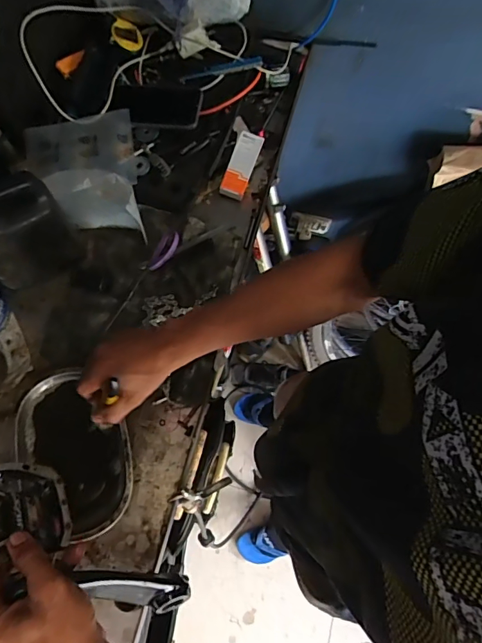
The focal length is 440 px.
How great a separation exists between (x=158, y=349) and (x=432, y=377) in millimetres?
305

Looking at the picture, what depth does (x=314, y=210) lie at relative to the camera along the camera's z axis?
4.135 feet

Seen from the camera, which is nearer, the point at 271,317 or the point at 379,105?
the point at 271,317

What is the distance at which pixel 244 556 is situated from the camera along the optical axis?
51.03 inches

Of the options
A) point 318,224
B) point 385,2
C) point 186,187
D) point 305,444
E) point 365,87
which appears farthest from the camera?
point 318,224

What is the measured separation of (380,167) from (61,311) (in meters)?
0.813

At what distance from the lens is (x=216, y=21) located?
2.363 ft

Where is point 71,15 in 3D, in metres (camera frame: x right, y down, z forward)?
(-0.263, -0.473, 0.677)

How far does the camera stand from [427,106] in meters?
0.892

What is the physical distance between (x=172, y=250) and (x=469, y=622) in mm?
545

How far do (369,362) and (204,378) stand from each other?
0.246 metres

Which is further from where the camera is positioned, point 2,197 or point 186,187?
point 186,187

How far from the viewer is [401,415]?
1.119 ft

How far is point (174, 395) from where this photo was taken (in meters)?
0.605

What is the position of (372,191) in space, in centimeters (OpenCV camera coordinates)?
(33.3, -33.2, 114.8)

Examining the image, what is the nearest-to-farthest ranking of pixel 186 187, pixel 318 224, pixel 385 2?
pixel 186 187, pixel 385 2, pixel 318 224

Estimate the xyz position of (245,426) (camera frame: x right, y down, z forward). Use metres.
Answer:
(0.014, 0.342, 1.409)

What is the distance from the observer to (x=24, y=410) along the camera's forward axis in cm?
58.8

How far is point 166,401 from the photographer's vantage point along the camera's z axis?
2.005 feet

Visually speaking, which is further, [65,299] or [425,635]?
[65,299]

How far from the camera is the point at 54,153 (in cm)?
61.5

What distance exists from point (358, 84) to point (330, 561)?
0.838 m

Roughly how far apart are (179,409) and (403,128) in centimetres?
76.7
